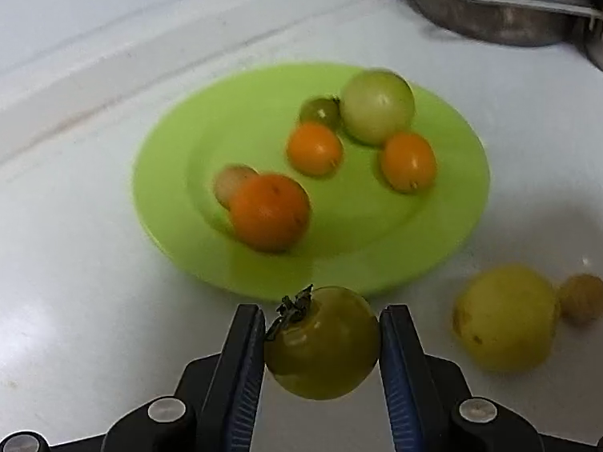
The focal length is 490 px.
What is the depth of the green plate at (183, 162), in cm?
30.2
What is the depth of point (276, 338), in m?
0.114
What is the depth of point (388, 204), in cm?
29.3
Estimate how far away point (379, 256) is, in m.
0.255
